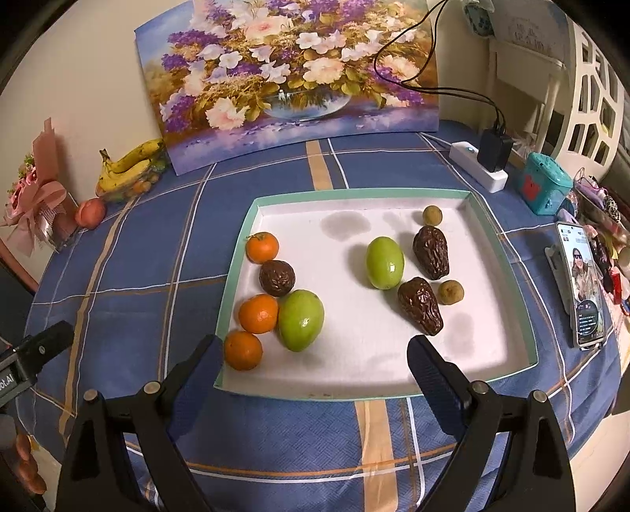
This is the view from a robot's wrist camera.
Where along the depth axis is pixel column 288, row 121, counting from the camera?
(A) 15.8 inches (B) 3.3 inches (C) 7.2 inches
A
In terms of distance to the camera, which is greater: pixel column 226, row 132 or pixel column 156, row 320?
(A) pixel column 156, row 320 (B) pixel column 226, row 132
B
How much is the distance from pixel column 288, row 121 to pixel column 156, row 320?
(A) 16.0 inches (B) 32.5 inches (C) 133.0 inches (D) 65.7 inches
A
How far does the camera sit from pixel column 174, row 254?
(A) 12.0 inches (B) 8.5 inches
A
What's the distance from my viewpoint to pixel column 212, row 225?
(A) 18.6 inches (B) 12.7 inches
B
